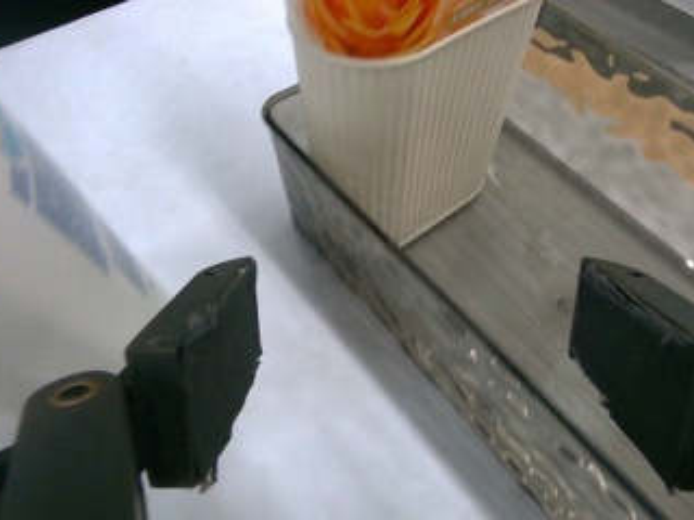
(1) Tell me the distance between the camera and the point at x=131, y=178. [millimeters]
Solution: Around 273 mm.
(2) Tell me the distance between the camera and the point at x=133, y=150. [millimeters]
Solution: Around 283 mm.
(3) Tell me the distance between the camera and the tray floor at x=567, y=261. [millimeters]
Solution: Around 238 mm.
